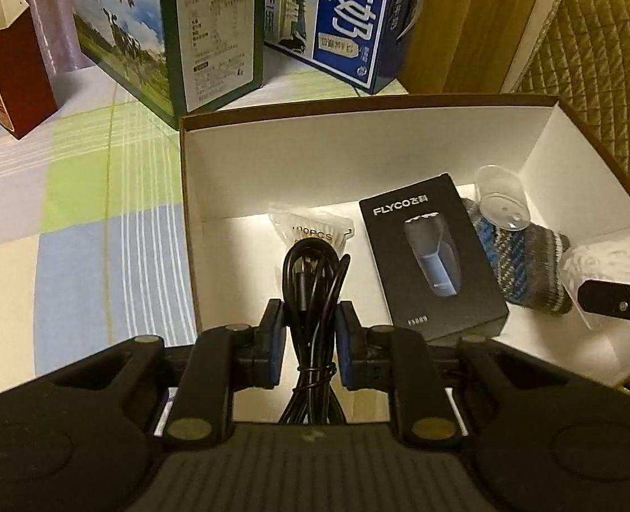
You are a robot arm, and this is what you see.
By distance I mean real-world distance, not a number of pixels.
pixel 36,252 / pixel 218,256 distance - 18 cm.
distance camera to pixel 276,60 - 51 cm.
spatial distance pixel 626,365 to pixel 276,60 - 54 cm.
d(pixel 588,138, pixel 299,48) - 37 cm.
